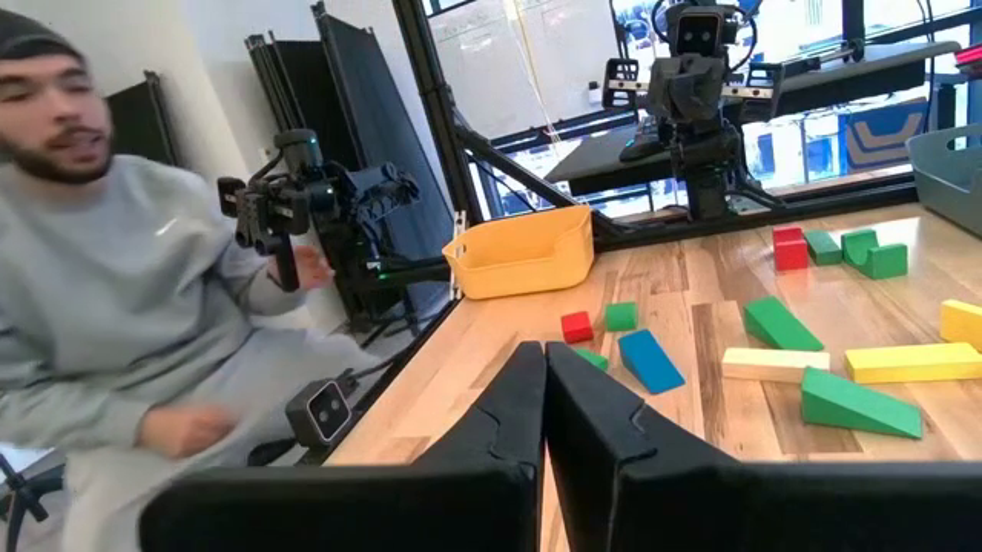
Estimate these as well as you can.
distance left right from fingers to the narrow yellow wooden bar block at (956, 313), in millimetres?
To line the gripper up with the narrow yellow wooden bar block at (956, 313), it needs to move 315 mm to the right.

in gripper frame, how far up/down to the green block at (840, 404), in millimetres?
For the arm to point straight at the green block at (840, 404), its up/down shift in the end effector's frame is 130 mm down.

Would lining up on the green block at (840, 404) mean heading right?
Yes

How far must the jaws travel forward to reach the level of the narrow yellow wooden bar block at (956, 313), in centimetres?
Measured along the approach axis, the fingertips are short of the narrow yellow wooden bar block at (956, 313) by 22.9 cm.

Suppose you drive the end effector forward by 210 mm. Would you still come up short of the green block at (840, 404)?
No

